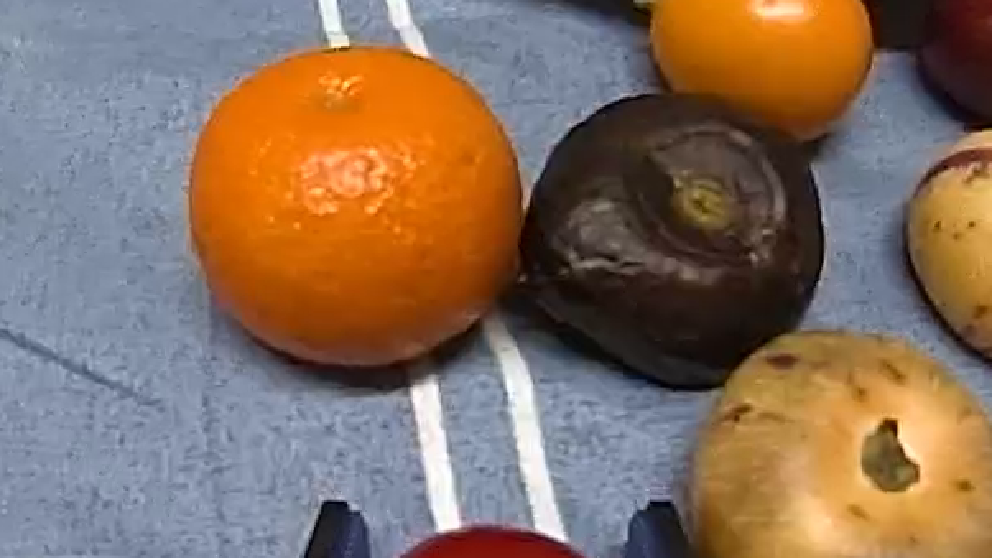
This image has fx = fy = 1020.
To centre the dark wrinkled fruit @ (x=673, y=236) by extending the frame, which side should I extend, left or right?
a. left
b. right
b.
If this image were projected onto a see-through screen, is the dark wrinkled fruit @ (x=673, y=236) on the left or right for viewers behind the screen?
a. right
b. left
b.
